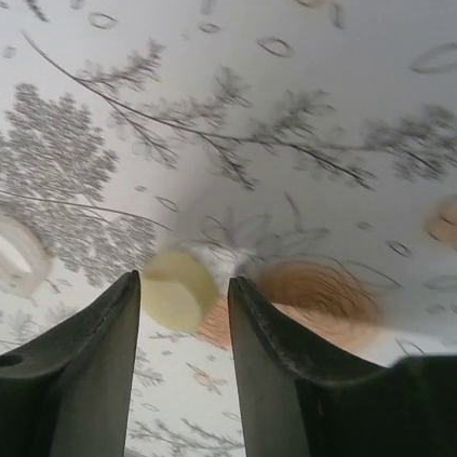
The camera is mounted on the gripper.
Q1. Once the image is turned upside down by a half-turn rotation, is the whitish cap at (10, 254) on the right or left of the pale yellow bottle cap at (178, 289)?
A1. Right.

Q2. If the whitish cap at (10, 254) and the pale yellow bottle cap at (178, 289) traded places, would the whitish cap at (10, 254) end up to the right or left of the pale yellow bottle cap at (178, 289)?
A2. Right.

